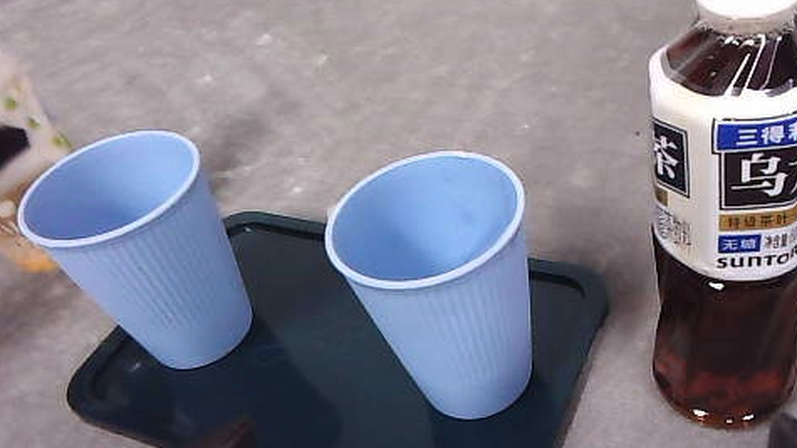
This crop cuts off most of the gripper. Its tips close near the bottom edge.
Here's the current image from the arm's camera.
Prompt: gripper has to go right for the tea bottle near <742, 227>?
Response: Yes

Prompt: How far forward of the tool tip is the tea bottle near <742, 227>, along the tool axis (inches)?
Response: About 5.4 in

